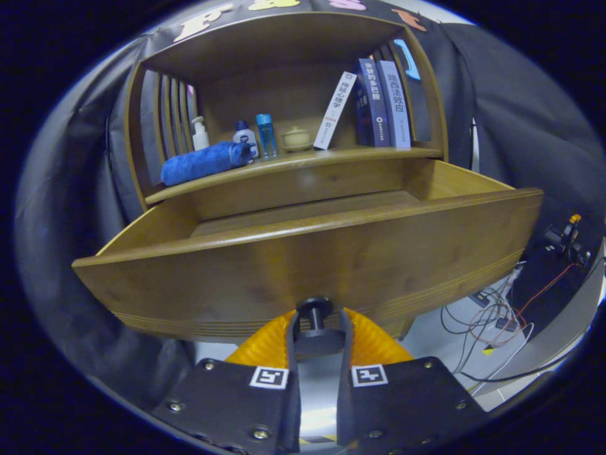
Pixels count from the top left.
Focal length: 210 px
Q1. 6 cm: is the drawer knob seen at (315, 308) farther than that from the camera? True or false?
A1. true

Q2. How much further from the camera does the point at (297, 179) appear to be than the point at (195, 256)?
A2. 29 cm

Q3. Depth check: which is nearer the camera, the point at (181, 151) or the point at (231, 110)?
A3. the point at (181, 151)

Q4. The point at (297, 179) from the drawer knob seen at (315, 308), distance?
A4. 33 cm

Q5. So how far away from us is the point at (199, 222) in this picture?
A5. 45 cm

Q6. I'm wondering how far the point at (199, 222) is from the point at (267, 182).
A6. 20 cm

Q7. The point at (286, 220) — depth?
A7. 37 cm

Q8. I want to know how far the point at (267, 182) is from the camera.
A8. 42 cm

